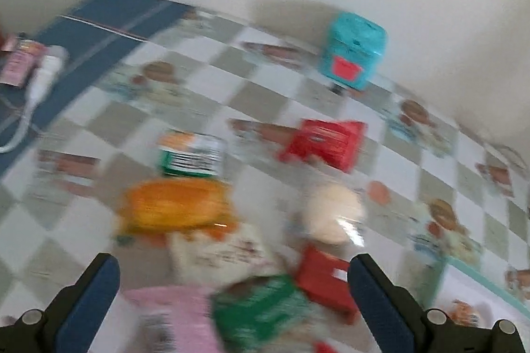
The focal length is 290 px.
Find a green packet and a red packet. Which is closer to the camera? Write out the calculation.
Green packet: at (255, 310), depth ≈ 21.4 cm
Red packet: at (333, 142), depth ≈ 27.8 cm
Comparison: 21.4 < 27.8
Answer: green packet
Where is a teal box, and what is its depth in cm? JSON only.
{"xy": [357, 42], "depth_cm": 33.0}
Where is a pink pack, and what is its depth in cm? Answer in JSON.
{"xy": [181, 335], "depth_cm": 18.7}
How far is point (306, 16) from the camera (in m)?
0.416
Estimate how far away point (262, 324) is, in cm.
20.7
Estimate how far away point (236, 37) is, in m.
0.441
